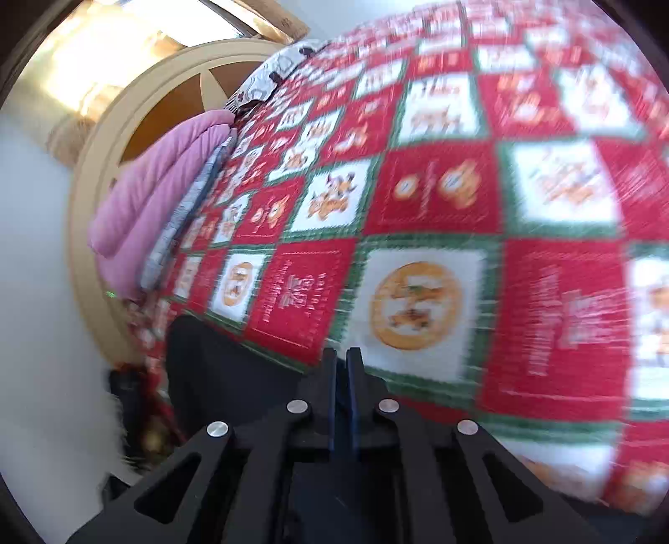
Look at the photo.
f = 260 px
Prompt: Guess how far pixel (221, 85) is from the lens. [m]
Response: 0.838 meters

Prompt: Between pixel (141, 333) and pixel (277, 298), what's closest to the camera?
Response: pixel (277, 298)

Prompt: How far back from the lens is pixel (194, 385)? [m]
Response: 0.220 meters

